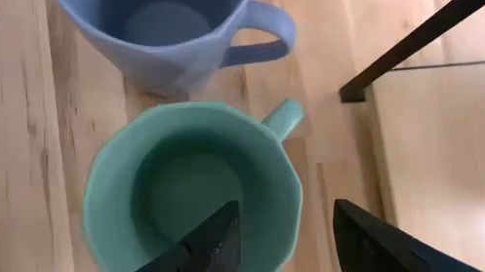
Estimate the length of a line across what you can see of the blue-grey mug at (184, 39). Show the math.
Actual span ≈ 9.7 cm
Edges: (90, 39), (294, 39)
Apparent span = 294 - 90 = 204 px
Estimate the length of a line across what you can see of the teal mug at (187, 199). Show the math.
Actual span ≈ 8.5 cm
Edges: (84, 197), (301, 202)
Apparent span = √((301 - 84)² + (202 - 197)²) = 217 px
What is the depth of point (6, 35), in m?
0.21
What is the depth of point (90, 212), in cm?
11.9
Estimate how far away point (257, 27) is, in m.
0.16
